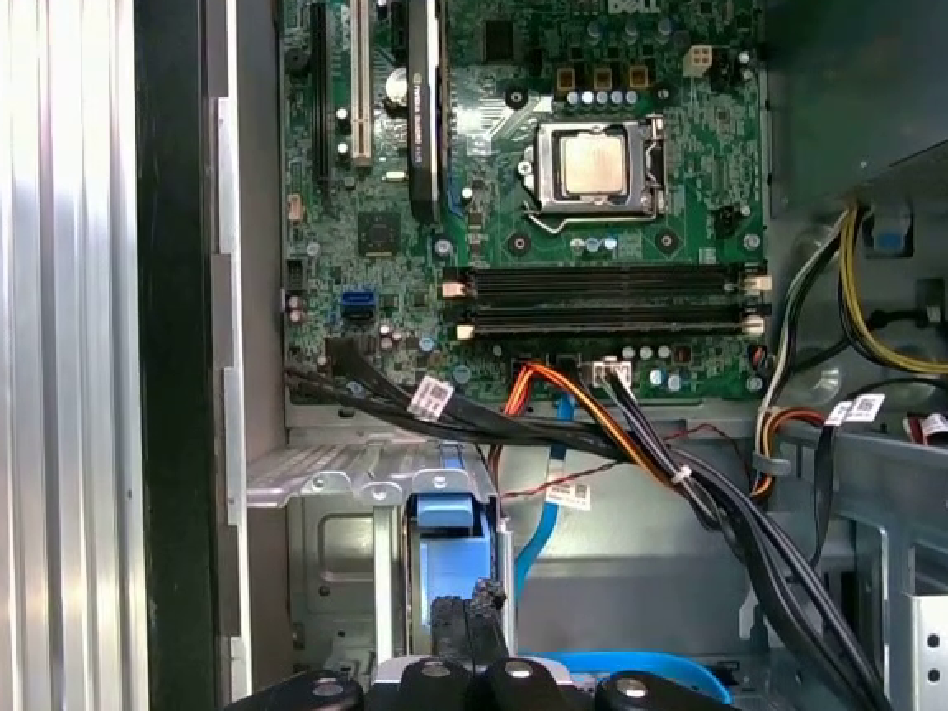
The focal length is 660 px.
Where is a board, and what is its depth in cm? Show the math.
Pixel: (521, 27)
Edges: (286, 183), (762, 183)
Span in the image = 762 - 286 = 476 px
True span ~ 24.3 cm
Depth = focal length * true span / span in the image = 660 * 24.3 / 476 = 33.7 cm
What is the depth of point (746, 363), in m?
0.33
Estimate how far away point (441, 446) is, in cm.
28.3
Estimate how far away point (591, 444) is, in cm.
28.1
